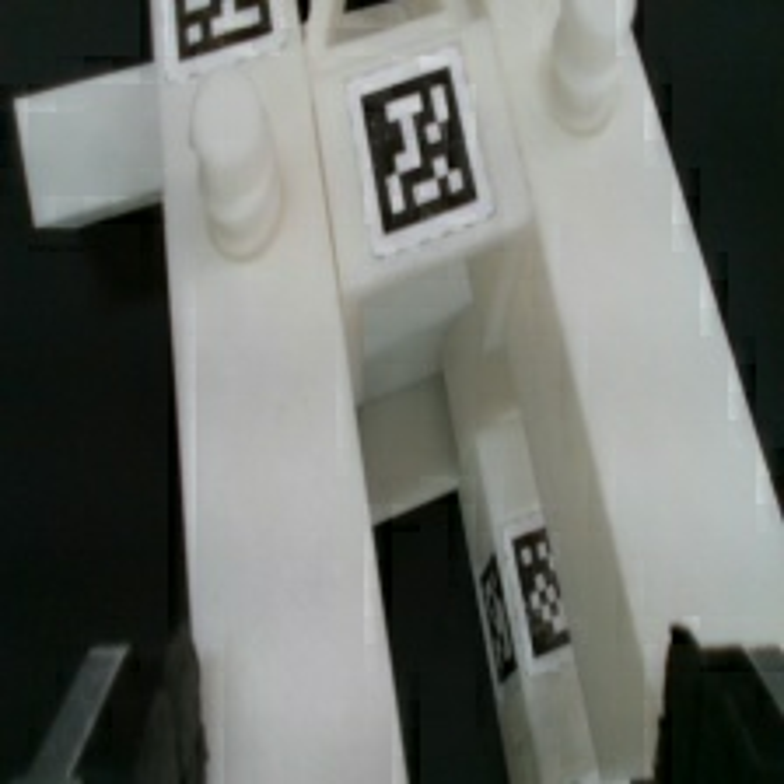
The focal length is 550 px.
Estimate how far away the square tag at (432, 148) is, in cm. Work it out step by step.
Real size ~ 2.9 cm
Edges: (361, 162), (478, 140)
Size in pixels = sqrt((478 - 361)**2 + (162 - 140)**2) = 119 px
Depth = focal length * real size / size in pixels = 550 * 2.9 / 119 = 13.4 cm
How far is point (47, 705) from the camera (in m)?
0.203
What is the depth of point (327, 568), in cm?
11.0
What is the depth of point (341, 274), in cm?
12.7
